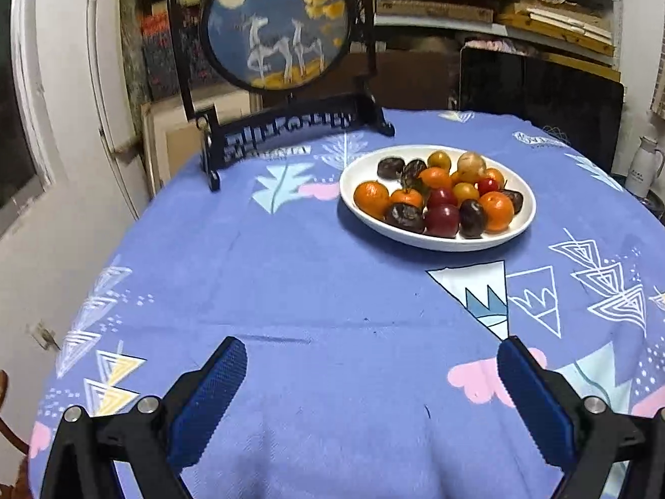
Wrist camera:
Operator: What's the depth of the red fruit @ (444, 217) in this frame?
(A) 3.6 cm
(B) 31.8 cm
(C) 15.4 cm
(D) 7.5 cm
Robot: (B)
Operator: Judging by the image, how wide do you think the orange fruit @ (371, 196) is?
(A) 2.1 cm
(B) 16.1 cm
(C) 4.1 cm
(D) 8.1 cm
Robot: (C)
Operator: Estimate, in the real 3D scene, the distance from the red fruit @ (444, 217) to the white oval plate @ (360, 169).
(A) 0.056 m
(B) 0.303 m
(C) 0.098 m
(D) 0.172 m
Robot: (D)
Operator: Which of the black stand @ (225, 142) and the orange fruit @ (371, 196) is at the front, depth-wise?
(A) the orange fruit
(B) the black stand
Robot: (A)
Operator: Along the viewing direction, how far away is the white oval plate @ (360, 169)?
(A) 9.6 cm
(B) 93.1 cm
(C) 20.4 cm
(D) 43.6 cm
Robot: (D)
